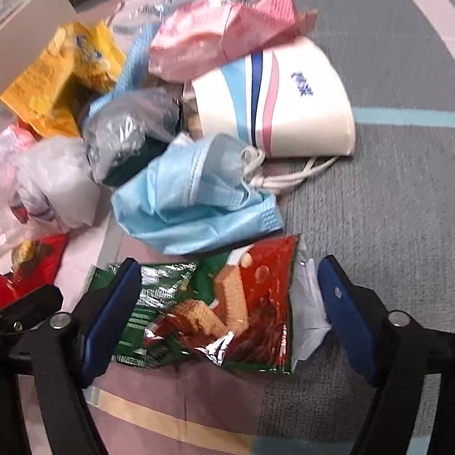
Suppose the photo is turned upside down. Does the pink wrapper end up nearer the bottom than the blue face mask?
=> yes
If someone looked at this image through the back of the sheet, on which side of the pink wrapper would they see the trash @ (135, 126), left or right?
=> right
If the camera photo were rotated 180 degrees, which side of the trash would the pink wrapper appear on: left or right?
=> left
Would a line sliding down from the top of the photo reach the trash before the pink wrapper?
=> no
